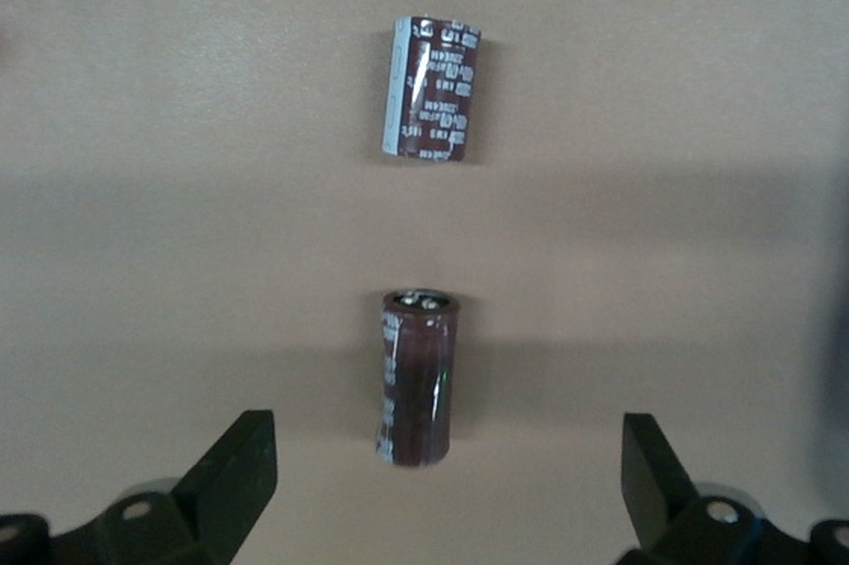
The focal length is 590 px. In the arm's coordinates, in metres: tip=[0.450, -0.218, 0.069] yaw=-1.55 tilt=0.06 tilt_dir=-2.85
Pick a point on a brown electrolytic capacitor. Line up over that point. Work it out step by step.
Brown electrolytic capacitor: pixel (417, 315)
Going straight down, the gripper lands at: (455, 367)
Gap right in the picture ≈ -0.013 m
Gap up in the picture ≈ 0.023 m
Picture right, in the arm's axes = (cos(yaw), sin(yaw)) = (cos(-1.55), sin(-1.55)) = (0.021, -1.000)
Picture up, in the arm's axes = (-sin(yaw), cos(yaw)) = (1.000, 0.021)
Move = gap right × picture right + gap up × picture up = -0.013 × (0.021, -1.000) + 0.023 × (1.000, 0.021) = (0.023, 0.013) m
Target = tip + move = (0.450, -0.218) + (0.023, 0.013) = (0.473, -0.205) m
Length of the move = √(0.023² + 0.013²) = 0.026 m
Already lined up (within 0.02 m)? 0.026 ≥ 0.02, so no
